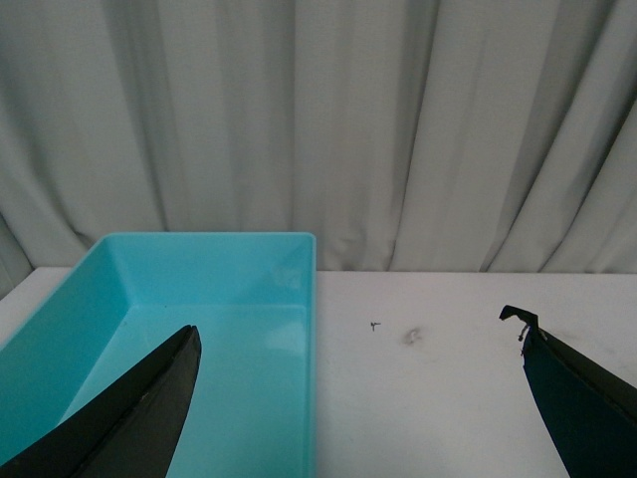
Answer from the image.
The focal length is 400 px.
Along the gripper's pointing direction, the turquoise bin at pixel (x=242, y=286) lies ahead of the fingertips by 32 centimetres.
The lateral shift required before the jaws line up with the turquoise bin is 10 centimetres left.
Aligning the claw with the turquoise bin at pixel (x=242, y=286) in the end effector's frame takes 10 centimetres left and 22 centimetres down.
